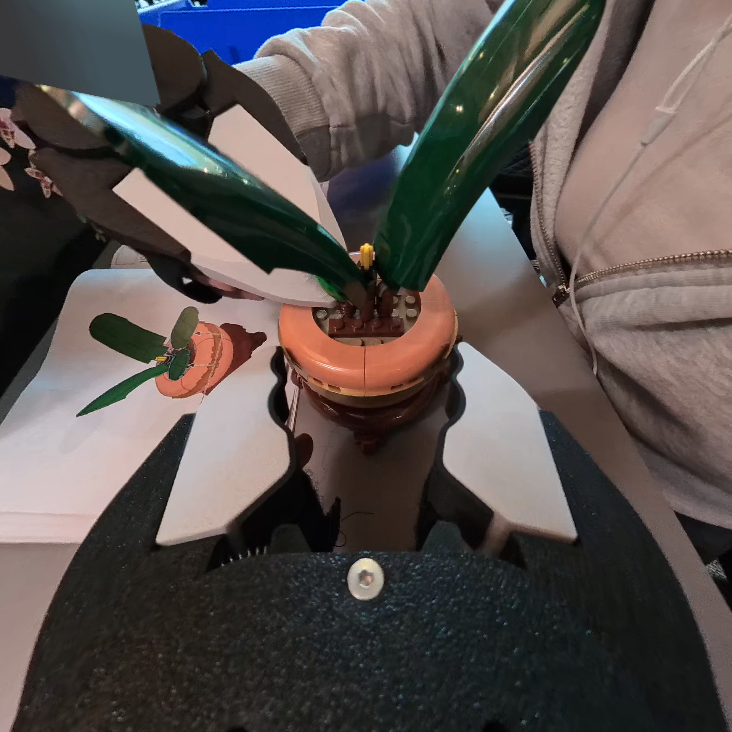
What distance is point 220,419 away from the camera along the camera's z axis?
3.45 inches

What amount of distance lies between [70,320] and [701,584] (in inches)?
15.38

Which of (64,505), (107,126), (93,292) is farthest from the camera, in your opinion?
(93,292)

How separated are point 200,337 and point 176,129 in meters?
0.163

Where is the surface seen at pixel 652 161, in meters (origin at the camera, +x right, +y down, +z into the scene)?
(0.158, -0.113, 0.169)

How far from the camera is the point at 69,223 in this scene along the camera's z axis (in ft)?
0.827

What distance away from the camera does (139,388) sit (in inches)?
7.85

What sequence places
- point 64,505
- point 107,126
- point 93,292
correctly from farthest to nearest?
1. point 93,292
2. point 64,505
3. point 107,126

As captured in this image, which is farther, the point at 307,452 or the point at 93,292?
the point at 93,292

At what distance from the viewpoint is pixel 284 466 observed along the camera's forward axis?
7.3 cm

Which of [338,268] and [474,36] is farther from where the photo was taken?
[474,36]

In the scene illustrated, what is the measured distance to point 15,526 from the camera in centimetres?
15.6

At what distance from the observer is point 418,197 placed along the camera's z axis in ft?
0.302

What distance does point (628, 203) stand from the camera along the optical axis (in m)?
0.179

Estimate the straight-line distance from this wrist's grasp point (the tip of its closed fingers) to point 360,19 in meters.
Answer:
0.276

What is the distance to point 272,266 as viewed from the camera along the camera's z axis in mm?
89

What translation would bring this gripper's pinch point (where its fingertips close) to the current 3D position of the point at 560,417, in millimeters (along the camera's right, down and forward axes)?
(114, 39, 36)

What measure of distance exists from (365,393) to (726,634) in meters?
0.177

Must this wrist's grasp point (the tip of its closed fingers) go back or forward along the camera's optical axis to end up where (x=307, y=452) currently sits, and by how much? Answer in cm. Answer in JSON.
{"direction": "forward", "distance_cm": 2.9}

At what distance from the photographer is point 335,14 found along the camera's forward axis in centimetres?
23.7

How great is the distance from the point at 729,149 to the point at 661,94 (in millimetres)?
57

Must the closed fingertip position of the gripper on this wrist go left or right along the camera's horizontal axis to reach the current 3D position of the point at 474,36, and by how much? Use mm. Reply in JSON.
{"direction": "right", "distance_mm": 87}

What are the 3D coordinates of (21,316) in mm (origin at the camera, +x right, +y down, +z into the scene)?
(-240, -34, 214)

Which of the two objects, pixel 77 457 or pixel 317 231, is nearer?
pixel 317 231

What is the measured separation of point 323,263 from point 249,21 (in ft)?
1.340

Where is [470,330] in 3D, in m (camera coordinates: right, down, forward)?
(0.075, -0.025, 0.219)

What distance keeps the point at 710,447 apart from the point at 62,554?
31.7 cm
